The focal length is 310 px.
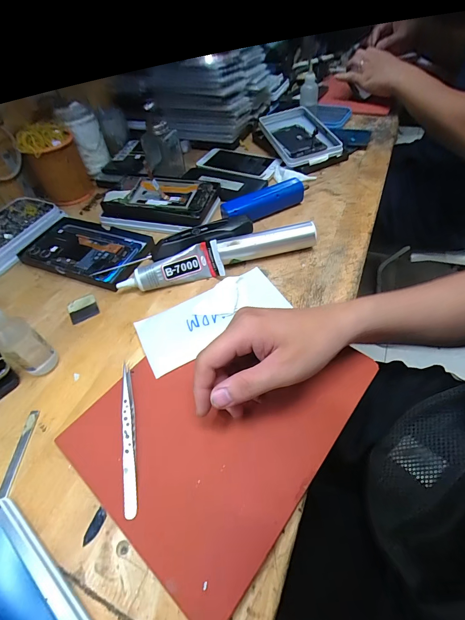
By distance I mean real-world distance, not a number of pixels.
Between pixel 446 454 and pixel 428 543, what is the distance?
0.077 m

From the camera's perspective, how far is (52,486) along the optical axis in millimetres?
267

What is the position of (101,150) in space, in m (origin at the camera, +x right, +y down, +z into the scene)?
(-0.251, -0.307, 0.592)

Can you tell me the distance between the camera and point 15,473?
0.275 m

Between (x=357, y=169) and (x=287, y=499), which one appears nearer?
(x=287, y=499)

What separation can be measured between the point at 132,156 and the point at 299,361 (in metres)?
0.539

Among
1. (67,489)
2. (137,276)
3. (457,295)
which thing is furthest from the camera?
(137,276)

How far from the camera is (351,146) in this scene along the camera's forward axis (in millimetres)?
592

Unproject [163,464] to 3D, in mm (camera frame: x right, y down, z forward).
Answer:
(-59, 132, 264)

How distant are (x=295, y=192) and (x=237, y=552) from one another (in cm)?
45.5

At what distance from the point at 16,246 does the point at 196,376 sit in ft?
1.286

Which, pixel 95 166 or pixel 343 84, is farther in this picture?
pixel 343 84

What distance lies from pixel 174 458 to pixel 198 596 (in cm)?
9.1

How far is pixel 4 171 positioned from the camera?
0.505 meters

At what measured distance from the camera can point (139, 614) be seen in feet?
0.692

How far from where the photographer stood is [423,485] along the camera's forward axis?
0.921 feet

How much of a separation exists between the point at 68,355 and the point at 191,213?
0.258 metres

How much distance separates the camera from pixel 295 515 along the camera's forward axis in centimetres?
23.7

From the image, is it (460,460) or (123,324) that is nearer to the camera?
(460,460)

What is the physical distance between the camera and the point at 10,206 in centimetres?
51.9

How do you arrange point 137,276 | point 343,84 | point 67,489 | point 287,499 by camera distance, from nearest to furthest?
point 287,499 → point 67,489 → point 137,276 → point 343,84

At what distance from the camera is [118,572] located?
0.226 metres

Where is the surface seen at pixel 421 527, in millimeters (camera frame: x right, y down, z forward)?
(164, 189, 268)
